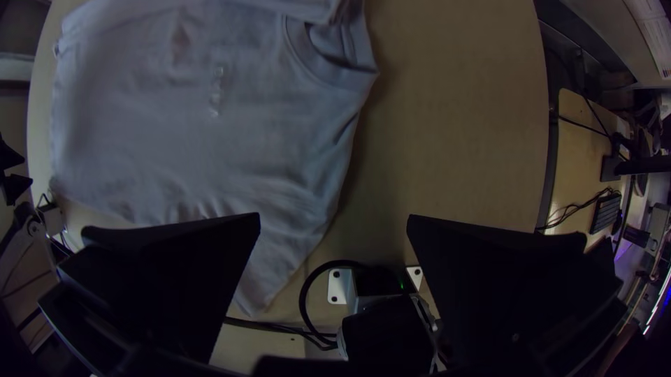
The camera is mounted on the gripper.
Q: distance between the spot at (316, 193) and the spot at (340, 313)? Measure in centimetres. Format: JSON
=> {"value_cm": 18}
Which is at less depth: the spot at (397, 250) or the spot at (268, 44)? Format: JSON
=> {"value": "spot at (268, 44)"}
please estimate depth for the spot at (316, 193)
Measure in centimetres. Format: JSON
=> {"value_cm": 24}
How far away from the viewer does the spot at (320, 257) sit? Measure in centimetres. Format: JSON
=> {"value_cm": 26}
please estimate depth for the spot at (324, 324)
Measure in centimetres. Format: JSON
=> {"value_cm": 27}
For this image, determine the depth of the spot at (206, 155). Measure in centimetres. Format: JSON
=> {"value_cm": 24}
